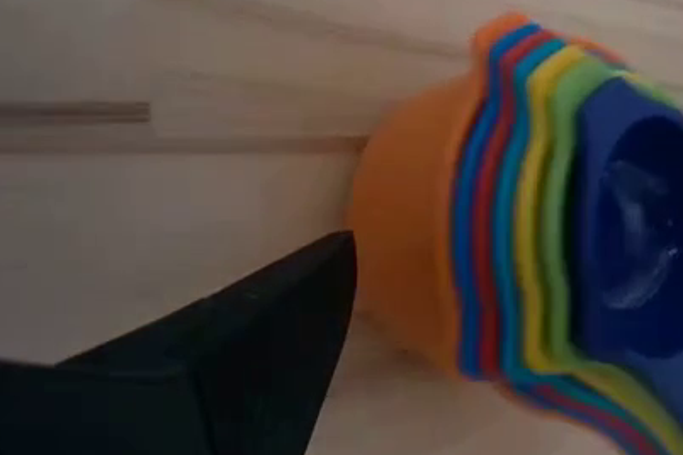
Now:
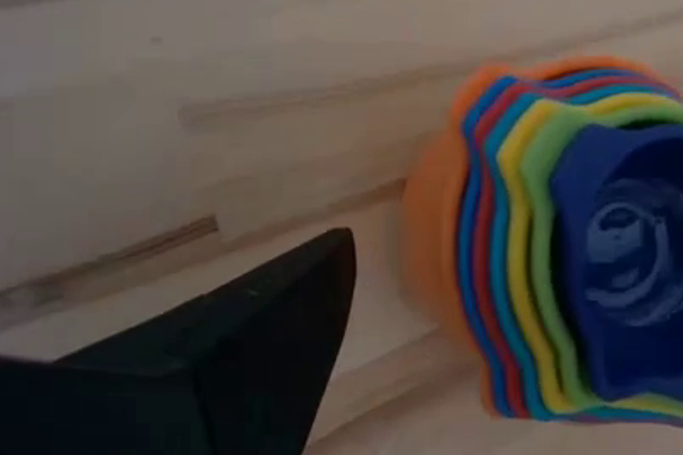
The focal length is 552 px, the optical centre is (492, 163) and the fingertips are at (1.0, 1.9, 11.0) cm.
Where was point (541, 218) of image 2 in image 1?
[562, 151]
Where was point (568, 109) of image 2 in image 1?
[595, 61]
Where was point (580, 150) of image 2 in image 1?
[606, 97]
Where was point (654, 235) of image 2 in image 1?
[628, 219]
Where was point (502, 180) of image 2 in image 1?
[526, 105]
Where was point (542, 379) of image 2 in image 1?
[527, 327]
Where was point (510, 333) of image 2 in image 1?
[503, 269]
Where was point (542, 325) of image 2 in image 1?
[541, 263]
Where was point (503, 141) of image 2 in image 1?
[535, 69]
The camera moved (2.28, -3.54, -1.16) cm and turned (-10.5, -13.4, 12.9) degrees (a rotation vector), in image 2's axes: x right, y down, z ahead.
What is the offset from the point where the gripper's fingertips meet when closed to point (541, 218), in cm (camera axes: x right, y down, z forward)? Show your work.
Same point in image 1: (562, 151)
Lens distortion: small
Without the rotation = (562, 151) rotated by (10.5, 13.4, -12.9) degrees = (686, 13)
Parallax in y = 13 − 218 = -205 px
Pixels from centre = 13 − 163 = -150 px
Depth = (focal length × move down − pixels from centre × move ahead) / parallax = (552 × (-3.54) − (-150) × (-1.16)) / (-205) = (-1954.08 − 174) / (-205) = -2128.08 / (-205) = 10.4 cm
Right of the camera = (x − centre x) × depth / focal length = (541 − 492) × 10.4 / 552 = 0.9 cm
Down from the camera = (y − centre y) × depth / focal length = (218 − 163) × 10.4 / 552 = 1.0 cm
Offset = (right, down, depth) − fingertips = (0.9, 1.0, 10.4) − (1.0, 1.9, 11.0) = (-0.1, -0.9, -0.6) cm
Between the fingers? maybe
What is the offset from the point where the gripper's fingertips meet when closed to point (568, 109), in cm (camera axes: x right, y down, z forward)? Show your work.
Same point in image 1: (595, 61)
Lens distortion: small
Without the rotation = (595, 61) rotated by (10.5, 13.4, -12.9) degrees = (705, -99)
Parallax in y = -99 − 109 = -208 px
Pixels from centre = -99 − 163 = -262 px
Depth = (focal length × move down − pixels from centre × move ahead) / parallax = (552 × (-3.54) − (-262) × (-1.16)) / (-208) = (-1954.08 − 303.92) / (-208) = -2258 / (-208) = 10.9 cm
Right of the camera = (x − centre x) × depth / focal length = (568 − 492) × 10.9 / 552 = 1.5 cm
Down from the camera = (y − centre y) × depth / focal length = (109 − 163) × 10.9 / 552 = -1.1 cm
Offset = (right, down, depth) − fingertips = (1.5, -1.1, 10.9) − (1.0, 1.9, 11.0) = (0.5, -3.0, -0.1) cm
Between the fingers? no
